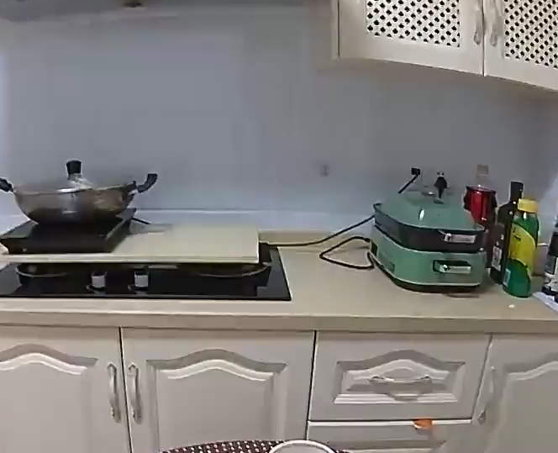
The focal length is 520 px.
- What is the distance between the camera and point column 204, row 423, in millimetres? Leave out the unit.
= 1054
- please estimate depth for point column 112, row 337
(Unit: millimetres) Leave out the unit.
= 1000
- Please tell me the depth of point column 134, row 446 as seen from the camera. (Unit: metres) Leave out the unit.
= 1.06
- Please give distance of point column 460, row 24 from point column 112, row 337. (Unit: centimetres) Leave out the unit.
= 109
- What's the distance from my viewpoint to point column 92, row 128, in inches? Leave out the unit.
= 58
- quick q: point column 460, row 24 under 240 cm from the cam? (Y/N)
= Y
